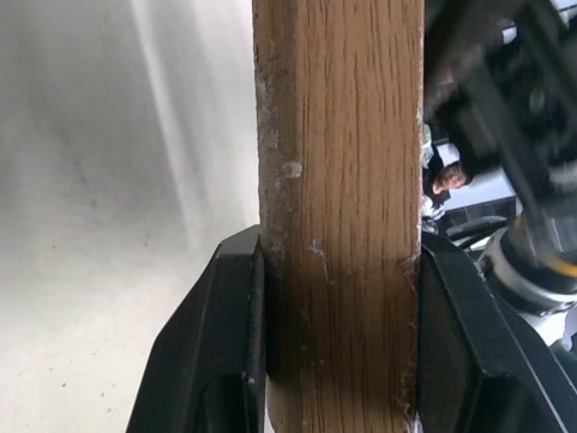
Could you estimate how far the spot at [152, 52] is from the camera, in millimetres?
241 millimetres
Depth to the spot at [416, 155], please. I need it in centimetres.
7.6 centimetres
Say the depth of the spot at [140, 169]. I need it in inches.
8.3 inches
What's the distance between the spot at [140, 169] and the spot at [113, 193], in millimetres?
24 millimetres
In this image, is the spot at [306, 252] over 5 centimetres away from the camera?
Yes
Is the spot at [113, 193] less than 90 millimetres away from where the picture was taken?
No
